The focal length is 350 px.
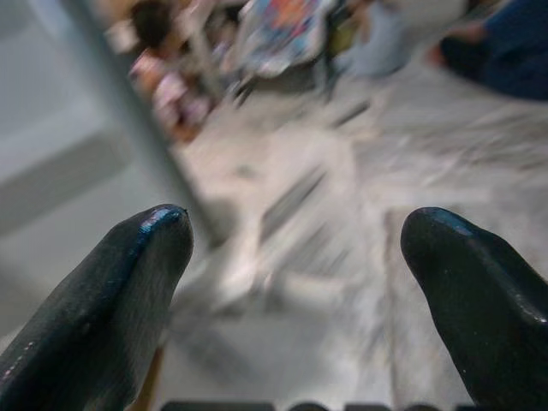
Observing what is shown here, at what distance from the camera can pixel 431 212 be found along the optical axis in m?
0.095

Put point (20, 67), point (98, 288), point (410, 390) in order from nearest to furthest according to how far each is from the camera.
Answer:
point (98, 288)
point (20, 67)
point (410, 390)

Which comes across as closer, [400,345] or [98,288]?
[98,288]

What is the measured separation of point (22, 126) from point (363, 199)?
87.0 centimetres

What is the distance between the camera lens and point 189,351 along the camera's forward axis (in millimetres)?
866

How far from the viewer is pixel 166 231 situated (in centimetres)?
8.2

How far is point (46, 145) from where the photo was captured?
0.413 meters

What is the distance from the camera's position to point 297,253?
3.246 feet

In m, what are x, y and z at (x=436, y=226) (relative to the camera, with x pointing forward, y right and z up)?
(0.089, 0.041, -0.006)

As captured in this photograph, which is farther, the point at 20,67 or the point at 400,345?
the point at 400,345

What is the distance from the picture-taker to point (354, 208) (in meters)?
1.055

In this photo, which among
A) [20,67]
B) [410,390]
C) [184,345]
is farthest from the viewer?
[184,345]

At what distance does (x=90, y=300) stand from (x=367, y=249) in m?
0.945

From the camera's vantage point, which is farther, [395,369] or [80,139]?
[395,369]

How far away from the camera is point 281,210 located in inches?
43.61

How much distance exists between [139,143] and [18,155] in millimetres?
134

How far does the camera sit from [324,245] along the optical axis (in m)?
0.990

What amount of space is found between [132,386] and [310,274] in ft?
2.912

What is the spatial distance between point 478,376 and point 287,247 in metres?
0.941

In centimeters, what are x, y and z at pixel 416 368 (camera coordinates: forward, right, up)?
(75.3, 30.3, -35.4)

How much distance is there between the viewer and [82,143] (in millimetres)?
423

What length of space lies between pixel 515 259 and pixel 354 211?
39.05 inches

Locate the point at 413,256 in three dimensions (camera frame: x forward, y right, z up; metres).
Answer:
(0.102, 0.040, -0.015)
